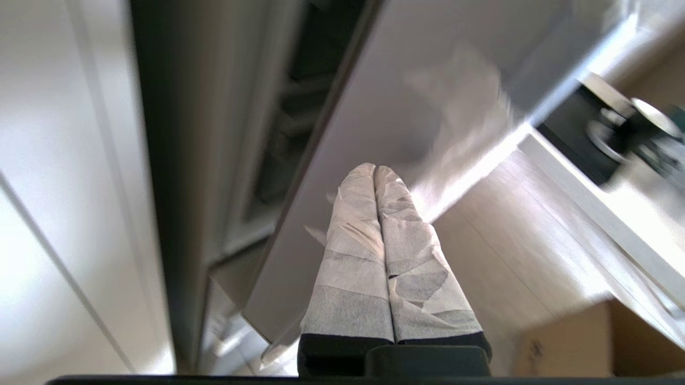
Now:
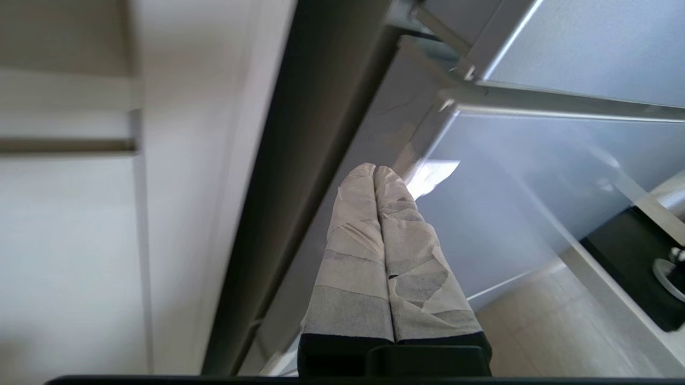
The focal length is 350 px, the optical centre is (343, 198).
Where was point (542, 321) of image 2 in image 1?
[493, 204]
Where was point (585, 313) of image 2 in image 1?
[529, 189]
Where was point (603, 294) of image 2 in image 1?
[552, 167]
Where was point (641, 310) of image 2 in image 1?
[585, 175]
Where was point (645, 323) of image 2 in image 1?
[589, 186]
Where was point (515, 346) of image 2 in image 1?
[471, 231]
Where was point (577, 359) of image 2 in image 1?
[524, 231]
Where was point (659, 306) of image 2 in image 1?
[599, 168]
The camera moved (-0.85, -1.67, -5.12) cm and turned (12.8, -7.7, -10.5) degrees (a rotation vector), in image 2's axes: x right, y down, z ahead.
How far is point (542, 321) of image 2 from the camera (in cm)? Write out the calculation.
In image 1: (493, 204)
Lens distortion: small
Corrected for the turn = (493, 204) rotated by (-12.8, 7.7, 10.5) degrees = (548, 322)
Parallax in x = 548 − 542 = 6 px, too small to triangulate
Depth ≈ 168.4 cm
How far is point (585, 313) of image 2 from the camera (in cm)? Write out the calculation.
In image 1: (529, 189)
Lens distortion: small
Corrected for the turn = (529, 189) rotated by (-12.8, 7.7, 10.5) degrees = (592, 314)
Parallax in x = 592 − 585 = 7 px, too small to triangulate
Depth ≈ 180.8 cm
